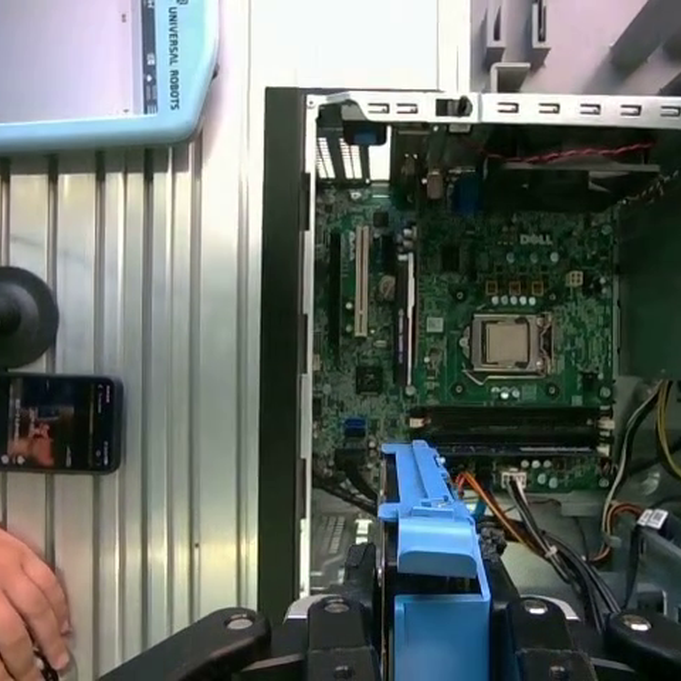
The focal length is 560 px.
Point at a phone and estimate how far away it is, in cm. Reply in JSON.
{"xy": [0, 422], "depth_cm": 44.7}
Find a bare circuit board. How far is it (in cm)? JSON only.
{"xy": [449, 311], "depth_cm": 44.8}
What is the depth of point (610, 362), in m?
0.450
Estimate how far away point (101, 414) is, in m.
0.446
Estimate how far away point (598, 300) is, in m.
0.451
